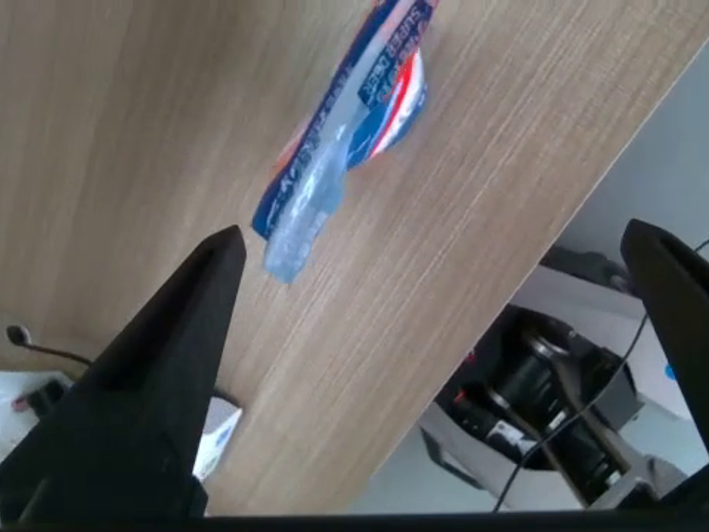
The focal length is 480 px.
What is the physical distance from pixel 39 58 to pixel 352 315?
332mm

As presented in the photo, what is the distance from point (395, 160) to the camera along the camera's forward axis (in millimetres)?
354

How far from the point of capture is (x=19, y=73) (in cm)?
42.5

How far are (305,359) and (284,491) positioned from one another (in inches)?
6.02

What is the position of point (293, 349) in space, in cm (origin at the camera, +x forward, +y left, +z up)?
(43.0, 5.2, -7.3)

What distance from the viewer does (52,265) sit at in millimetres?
479

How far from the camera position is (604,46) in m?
0.290

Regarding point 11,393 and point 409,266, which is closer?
point 409,266

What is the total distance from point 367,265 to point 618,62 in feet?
0.728

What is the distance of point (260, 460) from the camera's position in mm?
481

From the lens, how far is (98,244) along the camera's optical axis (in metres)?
0.456

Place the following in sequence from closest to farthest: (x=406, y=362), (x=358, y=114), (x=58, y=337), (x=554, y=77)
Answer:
(x=358, y=114)
(x=554, y=77)
(x=406, y=362)
(x=58, y=337)

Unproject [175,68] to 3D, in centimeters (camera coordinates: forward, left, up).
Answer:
(38.4, 13.7, 15.2)

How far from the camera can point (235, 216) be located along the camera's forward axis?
406 mm

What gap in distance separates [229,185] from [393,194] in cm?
13.5

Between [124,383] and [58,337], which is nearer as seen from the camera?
[124,383]

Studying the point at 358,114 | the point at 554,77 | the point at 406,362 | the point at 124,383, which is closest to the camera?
the point at 124,383

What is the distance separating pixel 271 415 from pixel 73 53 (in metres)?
0.348

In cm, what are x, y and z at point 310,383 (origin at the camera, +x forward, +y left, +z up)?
(43.5, 3.7, -10.4)

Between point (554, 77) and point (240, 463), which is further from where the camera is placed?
point (240, 463)

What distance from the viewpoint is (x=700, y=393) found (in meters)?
0.084

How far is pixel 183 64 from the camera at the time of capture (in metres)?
0.380

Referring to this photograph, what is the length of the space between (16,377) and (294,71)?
16.92 inches
